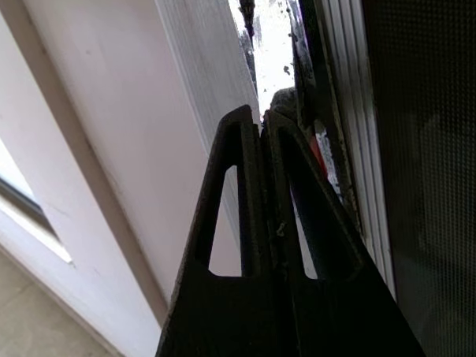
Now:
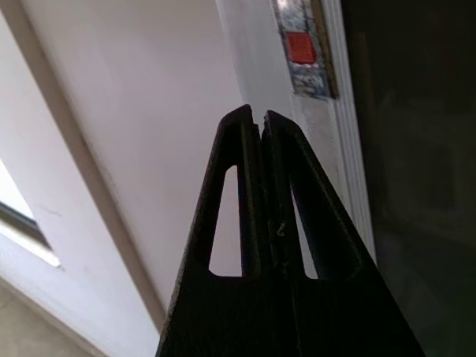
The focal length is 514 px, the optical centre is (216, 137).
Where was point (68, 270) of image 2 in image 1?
[78, 267]
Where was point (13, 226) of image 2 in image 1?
[28, 216]
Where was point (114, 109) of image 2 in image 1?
[117, 114]
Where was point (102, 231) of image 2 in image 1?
[109, 237]
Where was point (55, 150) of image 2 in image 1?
[59, 151]
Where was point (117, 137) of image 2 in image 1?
[121, 144]
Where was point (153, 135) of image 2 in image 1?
[158, 147]
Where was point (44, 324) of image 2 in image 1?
[60, 312]
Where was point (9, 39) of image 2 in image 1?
[6, 32]
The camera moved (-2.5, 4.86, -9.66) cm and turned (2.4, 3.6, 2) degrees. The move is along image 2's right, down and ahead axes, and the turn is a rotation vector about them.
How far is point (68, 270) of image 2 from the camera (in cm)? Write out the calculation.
Same point in image 1: (78, 267)
Lens distortion: small
Without the rotation = (78, 267) rotated by (-2.4, -3.6, -2) degrees = (46, 298)
Disparity in y = 298 − 270 = 28 px
Pixels from centre = 298 − 137 = 161 px
Depth = (focal length × move down − pixels from centre × move ahead) ÷ disparity = (514 × 4.86 − 161 × (-9.66)) ÷ 28 = (2498.04 − (-1555.26)) ÷ 28 = 4053.3 ÷ 28 = 144.8 cm
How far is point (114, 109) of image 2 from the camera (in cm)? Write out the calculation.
Same point in image 1: (117, 114)
Lens distortion: small
Without the rotation = (117, 114) rotated by (-2.4, -3.6, -2) degrees = (83, 139)
Disparity in x = 83 − 114 = -31 px
Pixels from centre = 83 − 216 = -133 px
Depth = (focal length × move right − pixels from centre × move ahead) ÷ disparity = (514 × (-2.5) − (-133) × (-9.66)) ÷ (-31) = (-1285 − 1284.78) ÷ (-31) = -2569.78 ÷ (-31) = 82.9 cm
